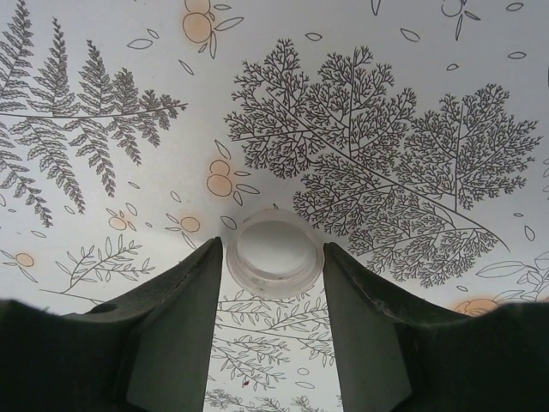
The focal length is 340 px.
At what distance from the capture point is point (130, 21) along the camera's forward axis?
0.119 m

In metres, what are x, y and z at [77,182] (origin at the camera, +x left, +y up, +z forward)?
(0.087, 0.010, 0.146)

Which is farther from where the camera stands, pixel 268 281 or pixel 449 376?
pixel 268 281

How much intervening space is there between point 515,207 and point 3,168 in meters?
0.220

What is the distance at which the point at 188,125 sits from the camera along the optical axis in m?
0.133

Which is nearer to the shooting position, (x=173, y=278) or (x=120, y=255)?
(x=173, y=278)

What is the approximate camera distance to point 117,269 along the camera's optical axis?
165 millimetres

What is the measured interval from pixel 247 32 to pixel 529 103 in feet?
0.348

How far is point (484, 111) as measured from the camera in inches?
4.92

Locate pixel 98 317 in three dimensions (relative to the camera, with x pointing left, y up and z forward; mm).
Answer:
(34, -22, 64)

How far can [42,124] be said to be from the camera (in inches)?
5.36

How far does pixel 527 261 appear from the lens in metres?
0.151

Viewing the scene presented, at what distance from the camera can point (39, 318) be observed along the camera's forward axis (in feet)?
0.130

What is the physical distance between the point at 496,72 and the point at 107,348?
14.2 cm

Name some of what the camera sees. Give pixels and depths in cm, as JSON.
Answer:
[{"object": "round white plastic cap", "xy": [274, 250], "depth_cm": 15.1}]

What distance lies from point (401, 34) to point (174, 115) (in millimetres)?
88

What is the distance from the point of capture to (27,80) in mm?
129

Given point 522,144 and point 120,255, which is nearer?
point 522,144
